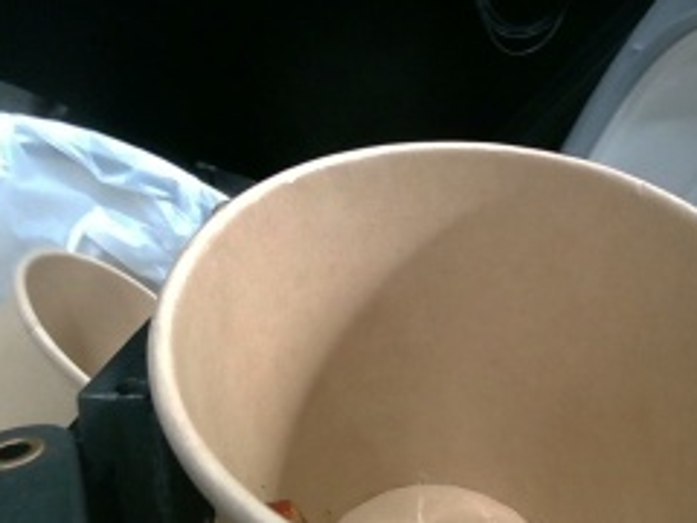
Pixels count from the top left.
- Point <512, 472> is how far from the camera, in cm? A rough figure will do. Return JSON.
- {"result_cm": 14}
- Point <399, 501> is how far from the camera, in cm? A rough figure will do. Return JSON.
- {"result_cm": 15}
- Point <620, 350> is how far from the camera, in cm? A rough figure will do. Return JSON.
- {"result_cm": 10}
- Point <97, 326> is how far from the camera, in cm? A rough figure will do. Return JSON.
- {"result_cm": 23}
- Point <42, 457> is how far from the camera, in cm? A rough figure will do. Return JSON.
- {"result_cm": 7}
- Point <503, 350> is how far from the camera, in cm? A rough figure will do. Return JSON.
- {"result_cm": 13}
